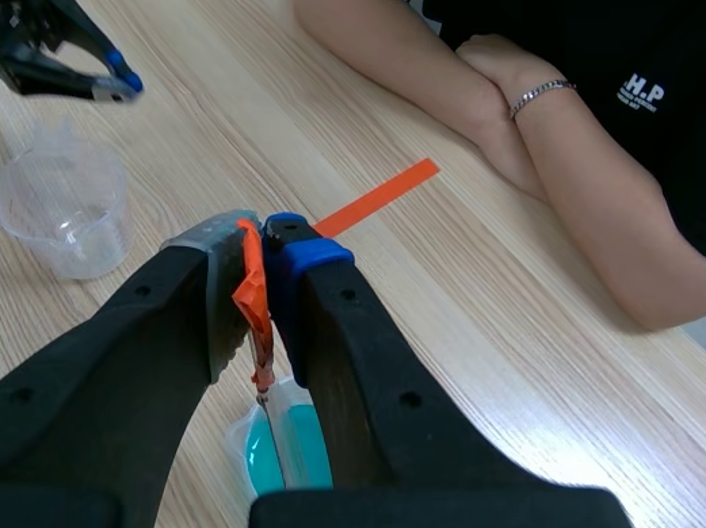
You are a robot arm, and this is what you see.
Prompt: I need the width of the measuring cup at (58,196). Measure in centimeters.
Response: Something like 10.8 cm.

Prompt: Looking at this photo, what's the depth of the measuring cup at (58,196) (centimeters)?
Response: Estimated at 45.3 cm.

